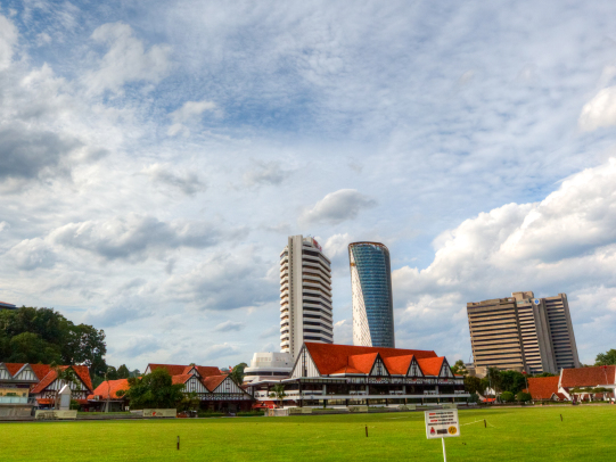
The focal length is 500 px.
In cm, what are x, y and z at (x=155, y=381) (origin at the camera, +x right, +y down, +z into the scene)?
(-1807, 1757, 6047)

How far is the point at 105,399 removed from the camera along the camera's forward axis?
7958 cm

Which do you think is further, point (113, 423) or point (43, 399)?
point (43, 399)

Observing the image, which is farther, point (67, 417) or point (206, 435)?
point (67, 417)

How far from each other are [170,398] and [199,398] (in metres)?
14.0

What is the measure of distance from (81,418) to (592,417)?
5007 centimetres

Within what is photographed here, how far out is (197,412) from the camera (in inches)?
2617

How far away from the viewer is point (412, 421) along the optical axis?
138 feet

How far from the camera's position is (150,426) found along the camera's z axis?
134ft

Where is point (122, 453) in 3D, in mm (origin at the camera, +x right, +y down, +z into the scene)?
(-6922, 8203, 19259)

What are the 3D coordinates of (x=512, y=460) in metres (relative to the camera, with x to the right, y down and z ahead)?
(6.11, 6.76, 15.37)

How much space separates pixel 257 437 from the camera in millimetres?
27444

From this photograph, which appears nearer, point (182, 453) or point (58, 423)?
point (182, 453)

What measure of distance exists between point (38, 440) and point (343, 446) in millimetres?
15229

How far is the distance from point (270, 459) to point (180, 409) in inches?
1955

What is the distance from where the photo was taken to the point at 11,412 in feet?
185

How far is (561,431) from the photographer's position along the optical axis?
25561mm

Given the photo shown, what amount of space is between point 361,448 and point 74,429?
24456 mm

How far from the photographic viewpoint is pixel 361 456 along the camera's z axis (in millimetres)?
17456

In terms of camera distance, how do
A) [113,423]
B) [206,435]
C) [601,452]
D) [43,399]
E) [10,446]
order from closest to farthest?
[601,452]
[10,446]
[206,435]
[113,423]
[43,399]

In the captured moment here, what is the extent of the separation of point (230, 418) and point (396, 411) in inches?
1144

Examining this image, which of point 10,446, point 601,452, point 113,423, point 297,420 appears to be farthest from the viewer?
point 297,420

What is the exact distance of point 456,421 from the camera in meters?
13.1
